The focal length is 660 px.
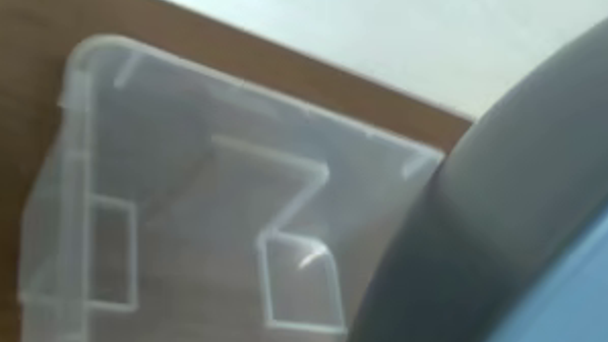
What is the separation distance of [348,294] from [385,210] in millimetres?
78

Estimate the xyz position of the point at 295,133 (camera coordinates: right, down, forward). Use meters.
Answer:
(-0.005, -0.022, 0.405)

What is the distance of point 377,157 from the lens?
450mm

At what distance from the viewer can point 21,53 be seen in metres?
0.455

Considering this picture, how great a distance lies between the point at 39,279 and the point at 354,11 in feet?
1.293

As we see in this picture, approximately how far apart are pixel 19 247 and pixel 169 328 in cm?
10.3

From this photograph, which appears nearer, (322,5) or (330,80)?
(322,5)

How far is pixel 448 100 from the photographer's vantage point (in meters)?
0.789

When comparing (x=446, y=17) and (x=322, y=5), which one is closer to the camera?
(x=322, y=5)

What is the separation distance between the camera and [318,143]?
16.57 inches

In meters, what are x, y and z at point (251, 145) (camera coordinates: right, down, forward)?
(-0.032, -0.015, 0.404)

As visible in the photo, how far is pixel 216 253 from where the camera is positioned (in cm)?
46.8

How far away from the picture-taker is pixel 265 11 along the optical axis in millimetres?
605

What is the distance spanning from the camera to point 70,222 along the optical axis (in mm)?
268

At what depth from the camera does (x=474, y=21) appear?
66.7 centimetres

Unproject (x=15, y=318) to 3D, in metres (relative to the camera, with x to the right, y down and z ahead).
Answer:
(-0.162, 0.083, 0.366)

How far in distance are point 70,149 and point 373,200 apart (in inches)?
10.25

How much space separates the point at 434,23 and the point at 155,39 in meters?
0.276

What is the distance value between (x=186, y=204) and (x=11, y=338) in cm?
13.8

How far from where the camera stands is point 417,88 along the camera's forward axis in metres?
0.756
